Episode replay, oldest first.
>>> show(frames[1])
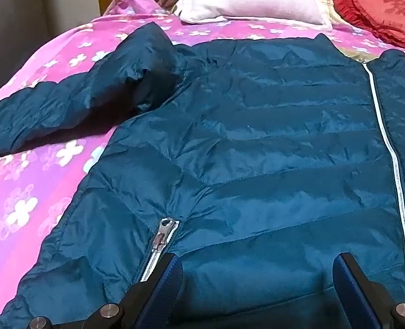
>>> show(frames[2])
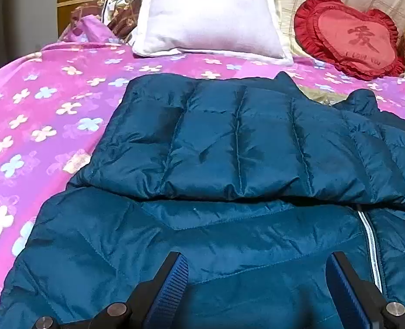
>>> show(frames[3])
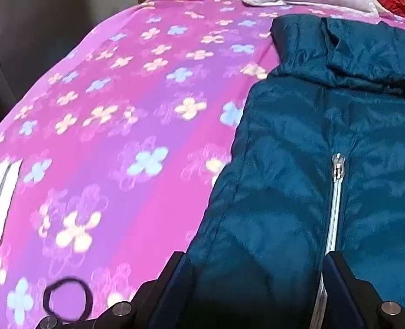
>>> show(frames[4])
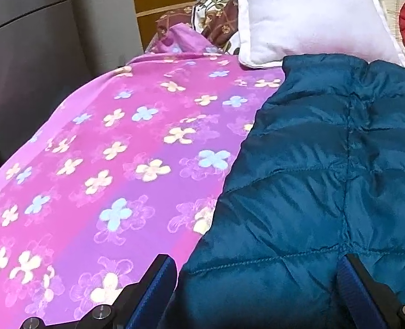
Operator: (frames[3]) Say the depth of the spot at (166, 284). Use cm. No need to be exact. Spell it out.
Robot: nine centimetres
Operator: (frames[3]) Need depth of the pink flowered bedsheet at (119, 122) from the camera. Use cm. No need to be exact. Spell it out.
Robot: thirty-one centimetres
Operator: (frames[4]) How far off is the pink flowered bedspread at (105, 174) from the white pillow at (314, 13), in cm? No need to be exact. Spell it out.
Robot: fifty-four centimetres
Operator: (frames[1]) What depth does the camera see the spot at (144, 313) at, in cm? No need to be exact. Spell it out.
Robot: seven centimetres
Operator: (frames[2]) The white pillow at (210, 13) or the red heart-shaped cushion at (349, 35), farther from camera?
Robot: the red heart-shaped cushion
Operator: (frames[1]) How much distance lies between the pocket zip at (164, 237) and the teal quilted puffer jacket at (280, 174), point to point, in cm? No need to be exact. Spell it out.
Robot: ten centimetres
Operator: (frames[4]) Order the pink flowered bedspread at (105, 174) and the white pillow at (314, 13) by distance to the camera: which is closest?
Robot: the pink flowered bedspread
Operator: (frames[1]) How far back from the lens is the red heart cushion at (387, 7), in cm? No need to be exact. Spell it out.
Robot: sixty-four centimetres
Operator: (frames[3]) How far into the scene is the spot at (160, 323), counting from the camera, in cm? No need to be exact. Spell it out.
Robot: eight centimetres
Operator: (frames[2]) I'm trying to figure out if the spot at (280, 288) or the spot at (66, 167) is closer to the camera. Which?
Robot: the spot at (280, 288)
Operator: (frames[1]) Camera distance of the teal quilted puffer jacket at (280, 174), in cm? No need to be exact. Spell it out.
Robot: twenty centimetres
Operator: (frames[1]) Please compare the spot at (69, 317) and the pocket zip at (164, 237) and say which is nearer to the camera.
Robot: the spot at (69, 317)
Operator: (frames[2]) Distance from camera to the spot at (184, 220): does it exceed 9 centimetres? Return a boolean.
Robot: true
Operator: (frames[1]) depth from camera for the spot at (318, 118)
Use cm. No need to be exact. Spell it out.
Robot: twenty-six centimetres
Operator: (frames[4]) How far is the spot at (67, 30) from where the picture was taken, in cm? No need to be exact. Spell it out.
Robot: ninety-eight centimetres
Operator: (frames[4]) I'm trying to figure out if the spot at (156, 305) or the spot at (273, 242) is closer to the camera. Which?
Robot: the spot at (156, 305)
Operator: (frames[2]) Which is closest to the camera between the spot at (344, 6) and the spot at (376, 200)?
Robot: the spot at (376, 200)
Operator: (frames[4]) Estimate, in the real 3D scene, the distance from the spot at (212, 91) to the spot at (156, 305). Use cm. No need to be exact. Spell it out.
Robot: forty-one centimetres
